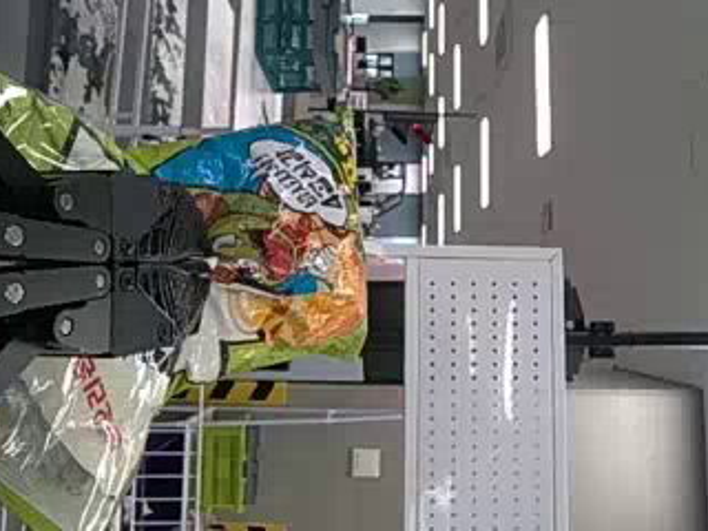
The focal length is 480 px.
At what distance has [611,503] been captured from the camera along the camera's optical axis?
210.5cm

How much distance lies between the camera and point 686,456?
6.884ft

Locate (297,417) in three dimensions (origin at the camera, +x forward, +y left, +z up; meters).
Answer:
(2.223, 0.257, -0.700)

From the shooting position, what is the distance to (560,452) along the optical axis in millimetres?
562

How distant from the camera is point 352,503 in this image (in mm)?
2166

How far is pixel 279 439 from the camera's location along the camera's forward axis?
222.3 centimetres

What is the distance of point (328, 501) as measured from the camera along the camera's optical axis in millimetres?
2175

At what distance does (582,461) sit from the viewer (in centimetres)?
212.5

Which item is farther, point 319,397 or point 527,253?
point 319,397

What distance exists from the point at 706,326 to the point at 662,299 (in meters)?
0.34

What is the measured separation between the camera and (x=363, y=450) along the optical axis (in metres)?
2.19

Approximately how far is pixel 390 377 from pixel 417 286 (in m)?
1.07

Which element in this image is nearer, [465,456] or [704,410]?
[465,456]

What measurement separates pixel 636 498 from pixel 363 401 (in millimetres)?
1302

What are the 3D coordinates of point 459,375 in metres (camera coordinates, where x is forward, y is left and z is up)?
(0.572, -0.127, -0.132)

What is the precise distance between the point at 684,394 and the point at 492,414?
2.11 metres

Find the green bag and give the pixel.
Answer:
(313, 321)
